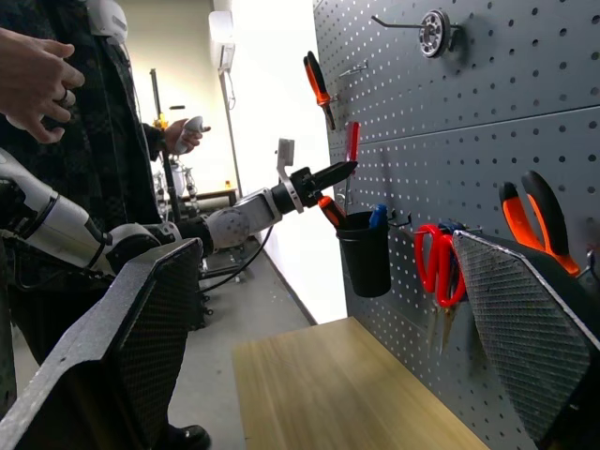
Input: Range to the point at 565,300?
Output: 2.5 inches
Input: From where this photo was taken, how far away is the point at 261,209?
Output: 21.6 inches
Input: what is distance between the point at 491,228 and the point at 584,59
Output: 6.5 inches
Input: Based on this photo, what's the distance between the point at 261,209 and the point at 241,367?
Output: 13.4 inches
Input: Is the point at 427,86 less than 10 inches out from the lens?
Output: no
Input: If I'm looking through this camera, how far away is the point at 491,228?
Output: 14.8 inches
